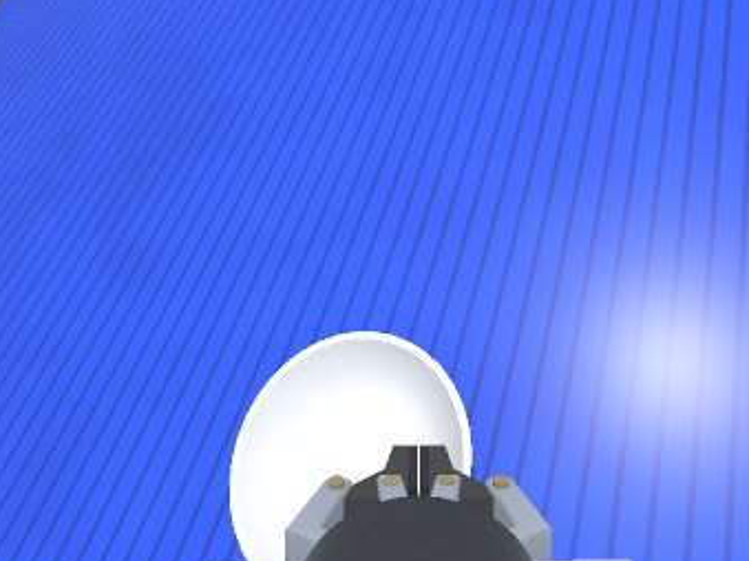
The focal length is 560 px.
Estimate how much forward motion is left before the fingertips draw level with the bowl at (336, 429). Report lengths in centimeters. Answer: 4.4
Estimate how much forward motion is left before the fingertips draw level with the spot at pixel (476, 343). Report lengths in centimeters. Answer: 5.4
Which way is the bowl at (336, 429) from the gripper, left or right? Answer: left
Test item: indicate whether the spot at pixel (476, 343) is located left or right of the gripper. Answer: right
